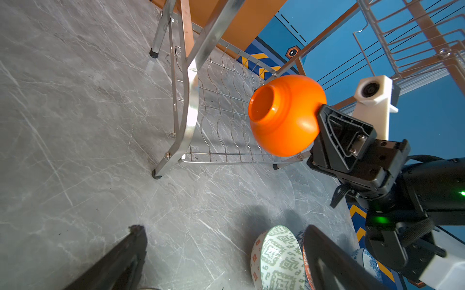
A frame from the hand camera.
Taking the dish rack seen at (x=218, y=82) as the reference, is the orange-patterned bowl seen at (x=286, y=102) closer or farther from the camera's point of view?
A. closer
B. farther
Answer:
A
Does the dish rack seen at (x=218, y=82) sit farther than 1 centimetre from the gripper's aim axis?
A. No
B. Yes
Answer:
B
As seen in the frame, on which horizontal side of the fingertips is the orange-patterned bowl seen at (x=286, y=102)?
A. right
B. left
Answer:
A
